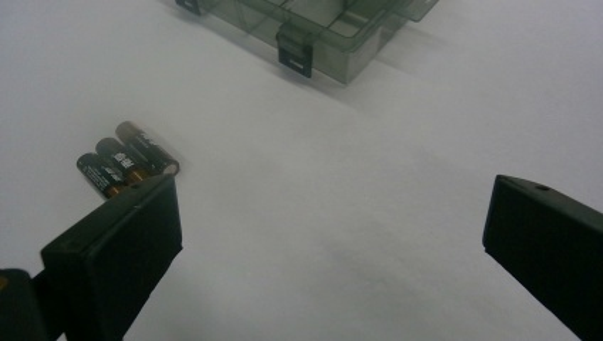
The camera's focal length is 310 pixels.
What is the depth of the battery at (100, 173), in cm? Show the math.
Physical span ≈ 1.4 cm
Edge pixels: (91, 183), (109, 165)
Span in the image = √((109 − 91)² + (183 − 165)²) = 25 px
Distance from the camera = focal length × physical span / span in the image = 310 × 1.4 / 25 = 17.4 cm
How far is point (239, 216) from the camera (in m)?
0.177
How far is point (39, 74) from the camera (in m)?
0.246
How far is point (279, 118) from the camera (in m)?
0.205
